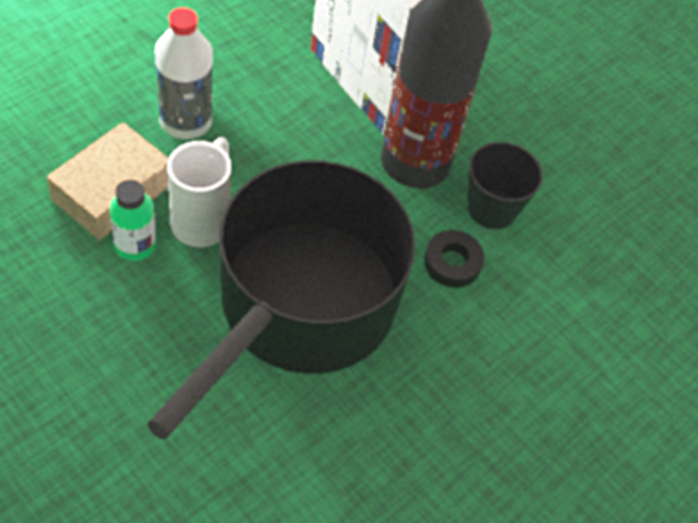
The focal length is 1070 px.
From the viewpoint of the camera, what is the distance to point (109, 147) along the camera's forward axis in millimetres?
1215

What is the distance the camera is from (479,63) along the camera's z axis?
44.33 inches

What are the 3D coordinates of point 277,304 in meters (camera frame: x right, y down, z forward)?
(-0.078, 0.047, 1.174)

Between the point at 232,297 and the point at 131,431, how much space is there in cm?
16.7

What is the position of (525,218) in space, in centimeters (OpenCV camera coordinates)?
(21.2, -5.1, 127.9)

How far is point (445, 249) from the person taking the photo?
123.2 cm

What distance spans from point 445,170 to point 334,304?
0.224 metres

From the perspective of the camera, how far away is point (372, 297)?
46.93 inches

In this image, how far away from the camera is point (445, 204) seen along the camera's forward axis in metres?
1.278

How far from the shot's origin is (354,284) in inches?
47.18

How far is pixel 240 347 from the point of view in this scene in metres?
1.010

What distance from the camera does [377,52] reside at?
1247mm

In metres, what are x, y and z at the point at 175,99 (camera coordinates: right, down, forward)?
(-0.198, -0.186, 1.230)

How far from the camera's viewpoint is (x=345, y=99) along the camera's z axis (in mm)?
1351

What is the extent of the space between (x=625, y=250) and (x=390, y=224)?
12.04 inches

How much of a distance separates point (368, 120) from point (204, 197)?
292mm
